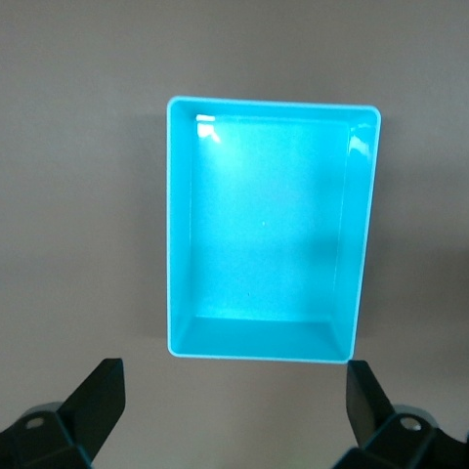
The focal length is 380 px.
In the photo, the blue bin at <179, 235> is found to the left of the gripper.
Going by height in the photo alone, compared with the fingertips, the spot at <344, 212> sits higher.
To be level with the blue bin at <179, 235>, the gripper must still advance 34 centimetres.
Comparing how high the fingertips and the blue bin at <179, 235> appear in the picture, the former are lower.
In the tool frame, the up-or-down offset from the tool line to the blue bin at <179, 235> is 4 centimetres up.
